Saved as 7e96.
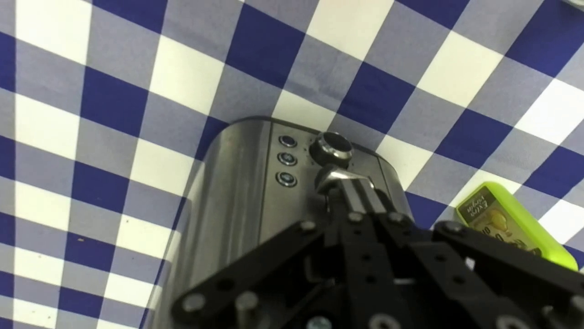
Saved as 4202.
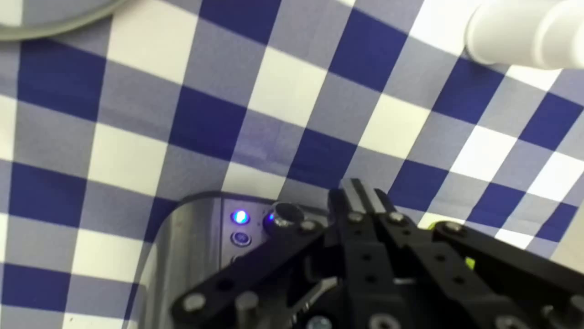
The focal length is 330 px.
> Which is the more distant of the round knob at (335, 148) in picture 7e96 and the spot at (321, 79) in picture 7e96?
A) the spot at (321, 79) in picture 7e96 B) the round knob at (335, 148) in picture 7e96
A) the spot at (321, 79) in picture 7e96
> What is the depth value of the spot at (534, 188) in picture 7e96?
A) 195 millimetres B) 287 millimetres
B) 287 millimetres
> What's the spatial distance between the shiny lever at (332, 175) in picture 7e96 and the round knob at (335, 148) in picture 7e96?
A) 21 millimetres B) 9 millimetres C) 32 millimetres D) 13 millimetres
C) 32 millimetres
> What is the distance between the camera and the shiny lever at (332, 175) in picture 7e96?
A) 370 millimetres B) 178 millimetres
B) 178 millimetres
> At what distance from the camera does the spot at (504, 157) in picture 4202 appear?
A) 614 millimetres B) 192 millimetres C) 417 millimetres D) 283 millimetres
D) 283 millimetres
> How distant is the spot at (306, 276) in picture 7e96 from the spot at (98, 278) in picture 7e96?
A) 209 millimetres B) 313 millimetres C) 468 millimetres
B) 313 millimetres
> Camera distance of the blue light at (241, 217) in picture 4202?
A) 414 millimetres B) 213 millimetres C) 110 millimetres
B) 213 millimetres
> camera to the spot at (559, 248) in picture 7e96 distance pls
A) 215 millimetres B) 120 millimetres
A) 215 millimetres
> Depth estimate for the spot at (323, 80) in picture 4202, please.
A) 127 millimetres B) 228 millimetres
B) 228 millimetres
